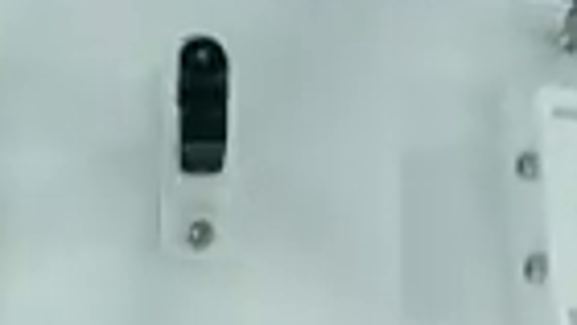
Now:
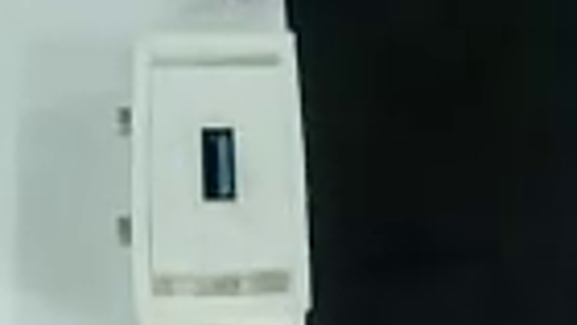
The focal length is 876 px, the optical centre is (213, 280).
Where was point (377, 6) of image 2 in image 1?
out of view
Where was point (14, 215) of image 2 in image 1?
[399, 249]
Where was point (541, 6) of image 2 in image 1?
out of view
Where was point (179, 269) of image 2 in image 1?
out of view
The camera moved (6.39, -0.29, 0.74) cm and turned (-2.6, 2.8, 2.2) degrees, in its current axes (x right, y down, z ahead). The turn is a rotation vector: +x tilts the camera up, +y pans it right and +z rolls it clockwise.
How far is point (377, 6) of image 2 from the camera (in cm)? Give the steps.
In image 1: out of view, so can't triangulate
Depth by eye ≈ 17.8 cm
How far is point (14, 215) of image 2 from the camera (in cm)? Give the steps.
In image 1: (399, 249)
Lens distortion: small
Corrected for the turn = (399, 249) rotated by (2.6, -2.8, -2.2) degrees = (353, 203)
Parallax in x = 353 - 14 = 339 px
Pixels from centre = 353 - 213 = 140 px
Depth = (focal length * move right - pixels from centre * move ahead) / parallax = (876 * 6.39 - 140 * 0.74) / 339 = (5597.64 - 103.6) / 339 = 5494.04 / 339 = 16.2 cm
